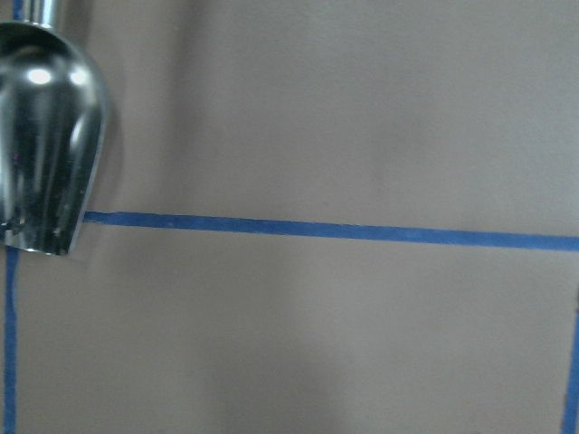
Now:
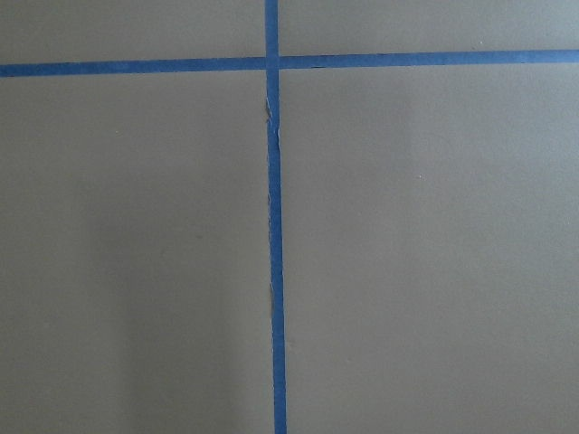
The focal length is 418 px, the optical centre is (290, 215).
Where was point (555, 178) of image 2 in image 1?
out of view
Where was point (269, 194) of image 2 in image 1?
[565, 392]
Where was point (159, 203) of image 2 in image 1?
[436, 391]
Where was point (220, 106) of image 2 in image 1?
[521, 288]
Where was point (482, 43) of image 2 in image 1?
out of view
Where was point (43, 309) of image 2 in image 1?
out of view
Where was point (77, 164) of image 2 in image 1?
[345, 338]
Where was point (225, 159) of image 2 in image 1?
[519, 349]
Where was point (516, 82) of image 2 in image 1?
out of view
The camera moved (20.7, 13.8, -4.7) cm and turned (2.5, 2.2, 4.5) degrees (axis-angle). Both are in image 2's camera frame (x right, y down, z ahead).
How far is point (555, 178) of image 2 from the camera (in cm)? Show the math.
Same point in image 1: out of view, so can't triangulate
Depth by eye ≈ 34.1 cm
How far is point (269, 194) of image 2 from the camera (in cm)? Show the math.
Same point in image 1: (565, 392)
Lens distortion: small
Corrected for the turn = (565, 392) rotated by (-2.5, -2.2, -4.5) degrees = (561, 388)
Disparity in x = 561 - 269 = 292 px
Pixels from centre = 561 - 290 = 271 px
Depth = (focal length * move right - pixels from centre * move ahead) / disparity = (418 * 20.7 - 271 * (-4.7)) / 292 = (8652.6 - (-1273.7)) / 292 = 9926.3 / 292 = 34.0 cm
